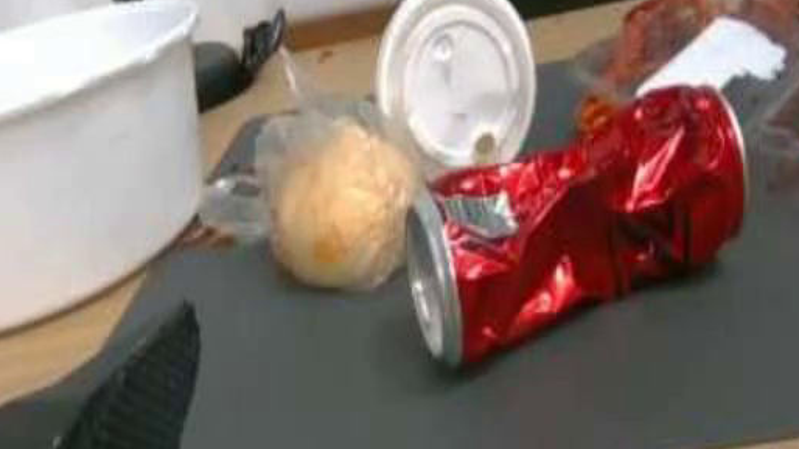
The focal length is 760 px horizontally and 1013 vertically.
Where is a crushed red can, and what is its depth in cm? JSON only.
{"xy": [535, 238], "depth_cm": 29.1}
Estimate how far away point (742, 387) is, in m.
0.264
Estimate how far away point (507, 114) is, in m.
0.417
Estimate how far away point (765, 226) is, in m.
0.348
